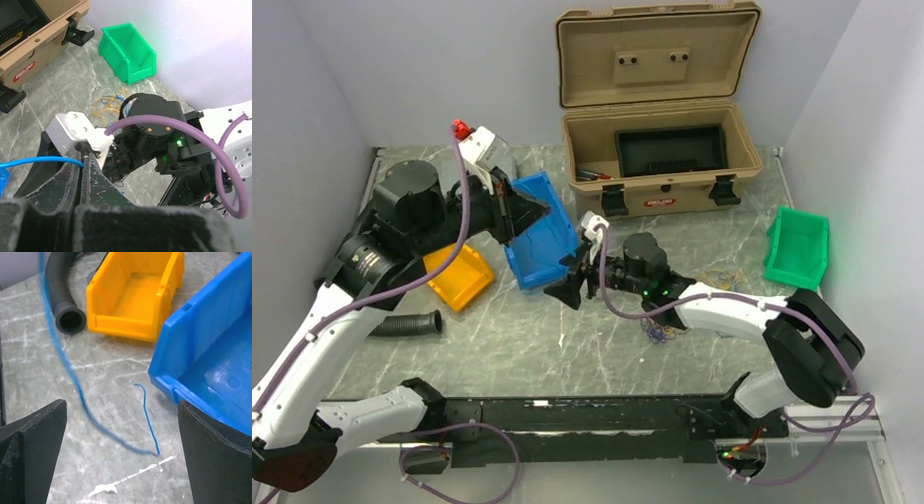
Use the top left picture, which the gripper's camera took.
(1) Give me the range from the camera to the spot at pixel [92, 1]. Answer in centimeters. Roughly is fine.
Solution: Approx. 83 cm.
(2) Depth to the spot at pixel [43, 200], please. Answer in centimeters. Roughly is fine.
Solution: Approx. 7 cm.
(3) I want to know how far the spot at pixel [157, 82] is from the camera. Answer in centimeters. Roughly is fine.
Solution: Approx. 83 cm.
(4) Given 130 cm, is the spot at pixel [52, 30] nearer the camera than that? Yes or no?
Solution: Yes.
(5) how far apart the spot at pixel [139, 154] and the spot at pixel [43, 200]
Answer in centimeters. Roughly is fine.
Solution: Approx. 26 cm.
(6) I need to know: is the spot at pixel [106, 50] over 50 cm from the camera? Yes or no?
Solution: Yes.
